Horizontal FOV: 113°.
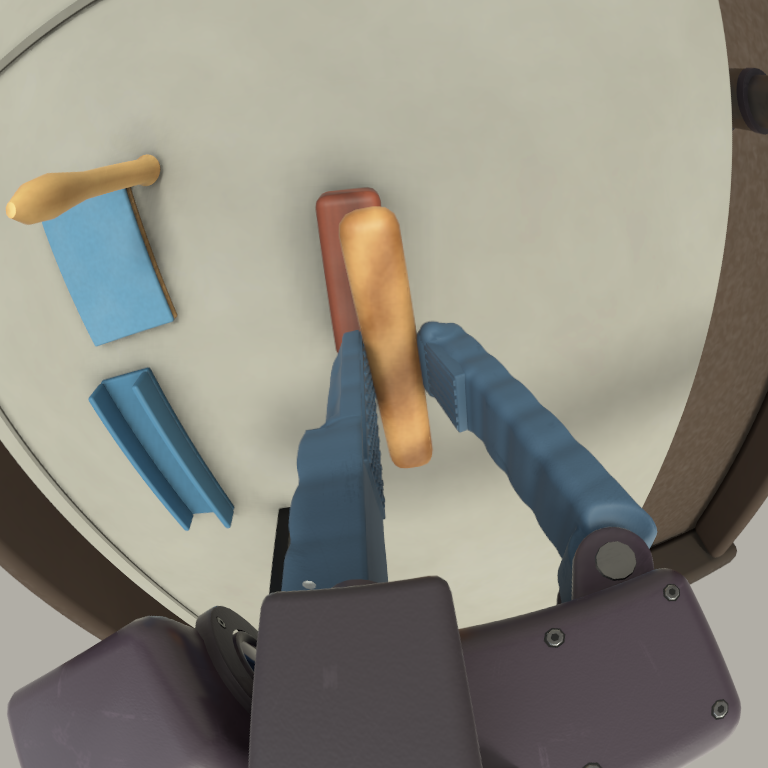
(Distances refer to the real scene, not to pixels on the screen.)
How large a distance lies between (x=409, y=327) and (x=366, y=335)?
2.0cm

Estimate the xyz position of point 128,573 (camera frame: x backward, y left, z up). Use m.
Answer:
(-0.576, 0.495, -0.367)

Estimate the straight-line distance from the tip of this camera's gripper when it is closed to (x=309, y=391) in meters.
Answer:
0.18

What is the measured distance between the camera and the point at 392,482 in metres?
0.45

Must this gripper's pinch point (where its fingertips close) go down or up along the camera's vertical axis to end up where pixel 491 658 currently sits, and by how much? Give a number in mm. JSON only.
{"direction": "down", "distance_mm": 65}

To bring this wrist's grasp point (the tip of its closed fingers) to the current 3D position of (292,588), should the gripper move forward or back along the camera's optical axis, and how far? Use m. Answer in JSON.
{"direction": "back", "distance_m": 0.119}

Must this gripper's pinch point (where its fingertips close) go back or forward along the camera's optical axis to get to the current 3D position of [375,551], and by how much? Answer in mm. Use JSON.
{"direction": "back", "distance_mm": 97}

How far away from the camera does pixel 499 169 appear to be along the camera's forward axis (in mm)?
261

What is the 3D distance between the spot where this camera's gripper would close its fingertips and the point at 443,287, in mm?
144

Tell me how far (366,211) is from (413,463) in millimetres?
140

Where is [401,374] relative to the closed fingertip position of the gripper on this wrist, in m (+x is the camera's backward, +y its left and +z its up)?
(0.017, -0.016, -0.009)

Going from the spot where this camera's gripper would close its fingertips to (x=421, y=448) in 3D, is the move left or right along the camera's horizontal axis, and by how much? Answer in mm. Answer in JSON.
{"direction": "right", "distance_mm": 29}

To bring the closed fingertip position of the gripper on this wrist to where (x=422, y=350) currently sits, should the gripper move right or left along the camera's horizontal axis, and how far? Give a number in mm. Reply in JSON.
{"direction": "right", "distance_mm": 26}

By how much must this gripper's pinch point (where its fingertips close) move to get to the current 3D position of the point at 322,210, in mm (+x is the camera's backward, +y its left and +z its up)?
(-35, 33, 102)

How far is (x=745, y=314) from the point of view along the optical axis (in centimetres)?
127.6

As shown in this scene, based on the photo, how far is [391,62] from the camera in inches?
8.27

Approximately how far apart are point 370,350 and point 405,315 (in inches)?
0.95

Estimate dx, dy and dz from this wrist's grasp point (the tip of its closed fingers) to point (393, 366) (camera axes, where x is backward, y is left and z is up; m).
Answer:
(0.020, -0.012, -0.005)

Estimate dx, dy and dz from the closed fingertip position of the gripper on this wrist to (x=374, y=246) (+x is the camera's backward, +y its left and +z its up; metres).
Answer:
(0.053, -0.004, 0.042)

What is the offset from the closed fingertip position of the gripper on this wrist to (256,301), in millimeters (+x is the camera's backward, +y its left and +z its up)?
(-107, 100, 56)
